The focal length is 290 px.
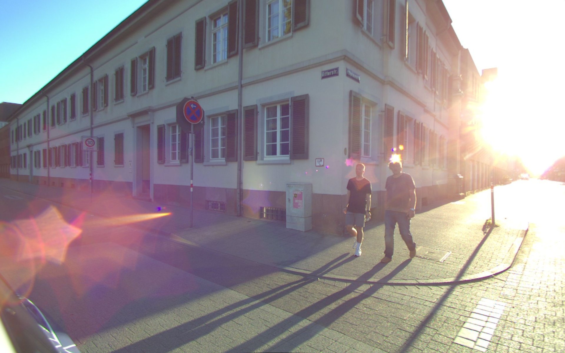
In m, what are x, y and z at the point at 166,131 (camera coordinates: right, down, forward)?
(-4.71, -1.81, 12.43)

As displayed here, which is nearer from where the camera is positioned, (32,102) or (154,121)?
(154,121)

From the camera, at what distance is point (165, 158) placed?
40.6 ft

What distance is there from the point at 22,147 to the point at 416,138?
42873 mm

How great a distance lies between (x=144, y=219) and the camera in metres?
9.07

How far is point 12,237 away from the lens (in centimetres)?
703

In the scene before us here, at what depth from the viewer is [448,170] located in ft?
55.0

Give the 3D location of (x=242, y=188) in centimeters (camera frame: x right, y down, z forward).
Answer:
(-113, 39, 918)

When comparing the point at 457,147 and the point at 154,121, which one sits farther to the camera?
the point at 457,147

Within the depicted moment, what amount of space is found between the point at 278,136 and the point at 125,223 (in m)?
5.32

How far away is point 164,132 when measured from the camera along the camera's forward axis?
488 inches

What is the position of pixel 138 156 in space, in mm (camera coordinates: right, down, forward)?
(-6874, -883, 14459)

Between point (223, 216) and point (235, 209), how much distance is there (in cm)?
45

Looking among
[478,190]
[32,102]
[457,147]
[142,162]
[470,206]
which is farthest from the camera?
[32,102]

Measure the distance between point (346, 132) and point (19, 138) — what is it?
44.8 metres

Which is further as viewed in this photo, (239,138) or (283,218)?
(239,138)

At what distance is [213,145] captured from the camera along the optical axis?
35.3ft

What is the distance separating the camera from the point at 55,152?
25.6 metres

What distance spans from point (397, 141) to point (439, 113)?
745cm

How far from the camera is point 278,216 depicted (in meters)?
8.47

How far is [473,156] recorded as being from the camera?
2113 centimetres

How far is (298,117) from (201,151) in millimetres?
4336

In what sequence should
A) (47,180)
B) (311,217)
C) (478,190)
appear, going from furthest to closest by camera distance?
1. (47,180)
2. (478,190)
3. (311,217)
